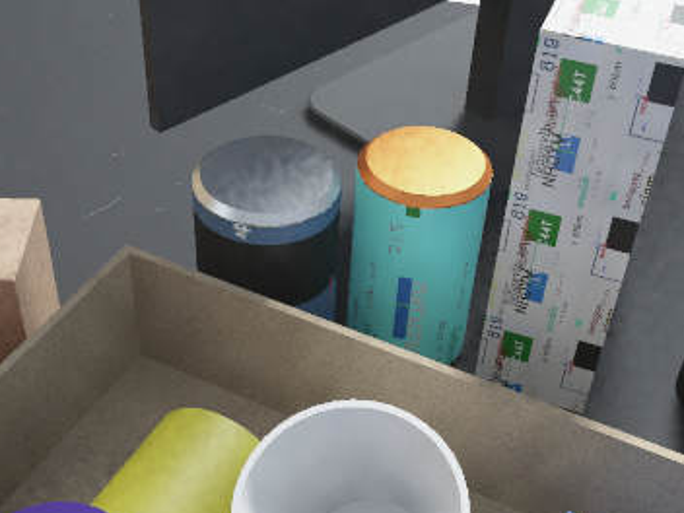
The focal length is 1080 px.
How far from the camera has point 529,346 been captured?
1.818ft

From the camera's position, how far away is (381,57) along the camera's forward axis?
829 mm

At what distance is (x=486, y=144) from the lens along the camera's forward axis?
744 mm

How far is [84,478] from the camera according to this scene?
1.696ft

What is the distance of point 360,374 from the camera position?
51.0 centimetres

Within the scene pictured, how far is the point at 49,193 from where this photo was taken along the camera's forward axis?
697mm

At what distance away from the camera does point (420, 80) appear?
80.5 cm

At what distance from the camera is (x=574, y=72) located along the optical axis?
0.456 meters

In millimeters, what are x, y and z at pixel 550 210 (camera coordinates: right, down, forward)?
(96, -21, 500)

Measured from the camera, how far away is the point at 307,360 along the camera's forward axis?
52.2 cm

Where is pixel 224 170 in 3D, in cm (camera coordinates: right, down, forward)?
(-5.8, -4.2, 53.6)
